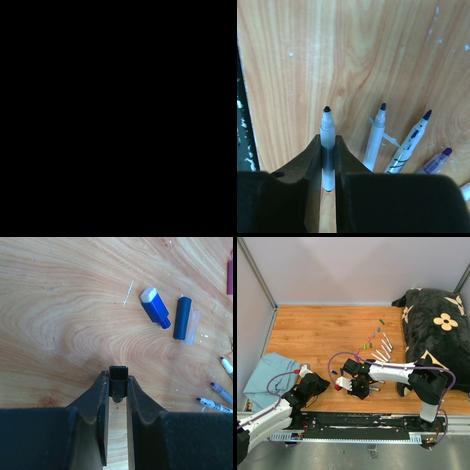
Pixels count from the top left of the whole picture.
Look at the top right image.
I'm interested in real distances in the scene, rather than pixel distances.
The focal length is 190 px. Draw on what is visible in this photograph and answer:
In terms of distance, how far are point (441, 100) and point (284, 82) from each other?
0.349 feet

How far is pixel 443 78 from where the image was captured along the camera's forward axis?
11.6 centimetres

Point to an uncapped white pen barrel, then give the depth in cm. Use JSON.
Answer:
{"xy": [327, 127], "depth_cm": 12.0}

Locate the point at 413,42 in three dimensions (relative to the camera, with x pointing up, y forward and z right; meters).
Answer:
(0.041, 0.108, 0.034)

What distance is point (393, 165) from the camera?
5.80 inches

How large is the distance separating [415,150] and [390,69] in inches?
2.65

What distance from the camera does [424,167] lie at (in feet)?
0.489

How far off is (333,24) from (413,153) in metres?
0.108

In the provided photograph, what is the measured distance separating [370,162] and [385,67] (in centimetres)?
7.5

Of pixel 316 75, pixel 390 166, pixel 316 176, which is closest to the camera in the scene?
pixel 316 176

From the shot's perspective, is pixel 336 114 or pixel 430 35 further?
pixel 336 114

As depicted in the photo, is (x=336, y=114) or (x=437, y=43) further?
(x=336, y=114)

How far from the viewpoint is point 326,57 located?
0.387 feet

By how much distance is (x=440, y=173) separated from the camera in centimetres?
15.6

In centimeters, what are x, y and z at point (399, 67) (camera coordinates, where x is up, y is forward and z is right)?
(3.0, 11.6, 2.7)

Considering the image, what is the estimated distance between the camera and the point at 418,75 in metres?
0.117

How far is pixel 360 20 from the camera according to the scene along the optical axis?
0.343 ft

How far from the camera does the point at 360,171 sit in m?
0.081
